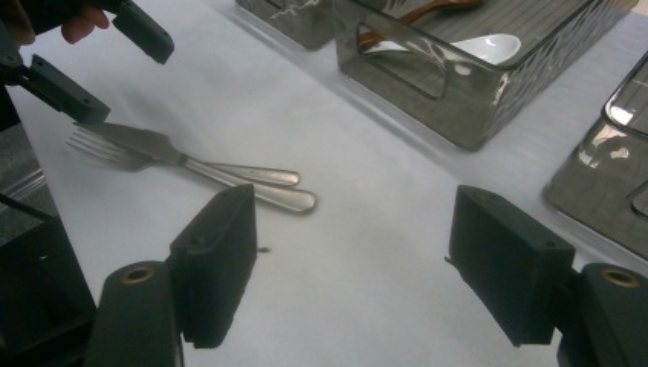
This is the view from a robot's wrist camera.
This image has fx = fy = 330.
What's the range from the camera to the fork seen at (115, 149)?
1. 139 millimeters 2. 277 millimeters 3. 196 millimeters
2
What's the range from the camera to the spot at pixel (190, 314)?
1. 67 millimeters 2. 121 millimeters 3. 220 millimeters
1
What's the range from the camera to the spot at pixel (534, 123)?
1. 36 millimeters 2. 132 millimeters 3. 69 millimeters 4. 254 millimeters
4
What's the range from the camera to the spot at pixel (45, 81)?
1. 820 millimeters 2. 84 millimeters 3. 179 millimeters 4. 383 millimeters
3
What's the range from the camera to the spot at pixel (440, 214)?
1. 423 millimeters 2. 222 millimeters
2
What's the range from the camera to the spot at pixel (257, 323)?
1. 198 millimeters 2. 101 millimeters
1
